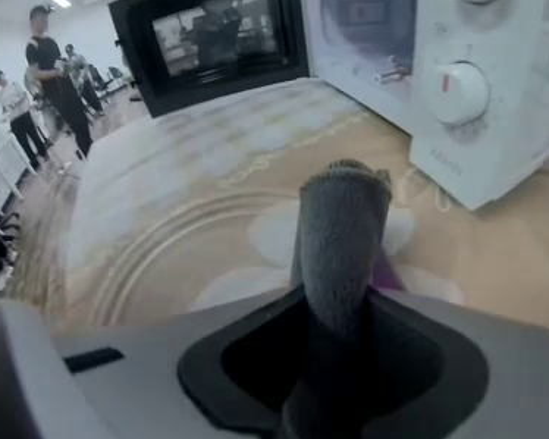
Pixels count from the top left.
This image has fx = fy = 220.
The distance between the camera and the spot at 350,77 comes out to 28.2 centimeters.
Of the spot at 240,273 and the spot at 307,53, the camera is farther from the spot at 307,53.
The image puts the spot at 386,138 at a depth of 22.7 centimeters.
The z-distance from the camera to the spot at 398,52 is 33.7 centimeters.
